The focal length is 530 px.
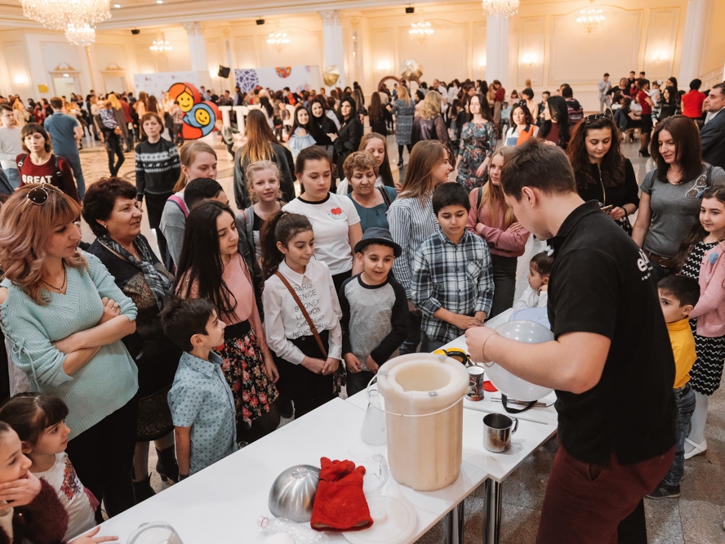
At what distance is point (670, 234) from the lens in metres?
3.12

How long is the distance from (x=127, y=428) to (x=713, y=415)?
10.1 feet

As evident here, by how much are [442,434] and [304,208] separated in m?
1.85

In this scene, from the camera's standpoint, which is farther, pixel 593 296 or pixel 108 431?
pixel 108 431

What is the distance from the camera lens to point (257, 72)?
16.2m

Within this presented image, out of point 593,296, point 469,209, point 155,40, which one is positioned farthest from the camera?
point 155,40

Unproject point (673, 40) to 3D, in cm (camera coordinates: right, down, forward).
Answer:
(989, -735, 1671)

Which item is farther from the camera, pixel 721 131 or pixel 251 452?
pixel 721 131

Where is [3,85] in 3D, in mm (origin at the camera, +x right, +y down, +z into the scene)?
(-14506, -7549, 21936)

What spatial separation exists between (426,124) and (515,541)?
256 inches

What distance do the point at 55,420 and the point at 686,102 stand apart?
975cm

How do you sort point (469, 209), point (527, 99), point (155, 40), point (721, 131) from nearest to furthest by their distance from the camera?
point (469, 209), point (721, 131), point (527, 99), point (155, 40)

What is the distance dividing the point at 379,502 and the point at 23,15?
23.6 m

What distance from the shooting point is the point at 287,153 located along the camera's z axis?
5.09 metres

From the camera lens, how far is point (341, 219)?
10.2 feet

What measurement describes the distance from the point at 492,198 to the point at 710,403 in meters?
1.78

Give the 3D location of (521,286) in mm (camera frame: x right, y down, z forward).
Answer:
(1505, 135, 5021)

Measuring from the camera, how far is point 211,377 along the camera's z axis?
2075mm

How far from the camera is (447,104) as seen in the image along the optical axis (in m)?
14.1

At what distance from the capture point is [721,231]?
274cm

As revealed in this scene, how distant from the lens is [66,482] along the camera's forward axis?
5.63 ft

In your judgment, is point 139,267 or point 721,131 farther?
point 721,131

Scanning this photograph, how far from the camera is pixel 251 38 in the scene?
74.1ft
